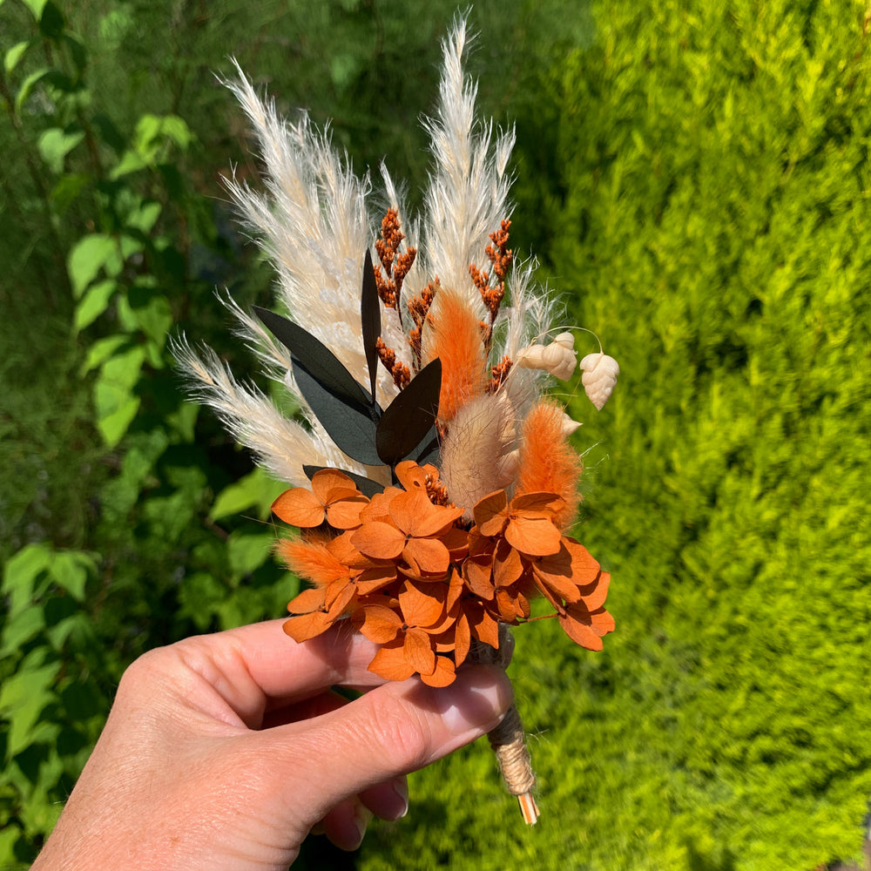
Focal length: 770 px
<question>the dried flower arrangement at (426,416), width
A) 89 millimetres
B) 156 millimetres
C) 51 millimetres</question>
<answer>A)</answer>
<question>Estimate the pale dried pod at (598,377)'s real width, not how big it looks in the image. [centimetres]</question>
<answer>0.8 centimetres.</answer>
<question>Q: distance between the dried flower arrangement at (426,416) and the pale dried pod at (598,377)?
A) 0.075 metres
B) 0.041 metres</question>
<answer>B)</answer>
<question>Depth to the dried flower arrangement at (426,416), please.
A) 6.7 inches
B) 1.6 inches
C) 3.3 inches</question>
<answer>A)</answer>
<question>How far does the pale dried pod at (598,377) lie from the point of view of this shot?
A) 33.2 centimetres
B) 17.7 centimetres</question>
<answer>B)</answer>
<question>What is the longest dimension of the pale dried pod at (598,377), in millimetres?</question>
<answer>14 millimetres.</answer>
